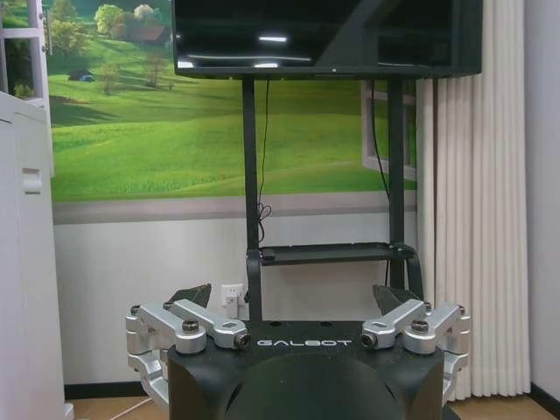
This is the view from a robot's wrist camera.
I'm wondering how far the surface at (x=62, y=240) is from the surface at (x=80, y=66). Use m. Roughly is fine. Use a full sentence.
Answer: The Euclidean distance from the surface at (x=80, y=66) to the surface at (x=62, y=240) measures 0.6 metres.
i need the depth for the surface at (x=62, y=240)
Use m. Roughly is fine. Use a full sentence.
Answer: As far as I can tell, the surface at (x=62, y=240) is 1.3 metres from the camera.
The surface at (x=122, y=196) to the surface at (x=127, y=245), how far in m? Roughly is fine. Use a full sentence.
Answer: Measured in 3D, the distance from the surface at (x=122, y=196) to the surface at (x=127, y=245) is 0.2 metres.
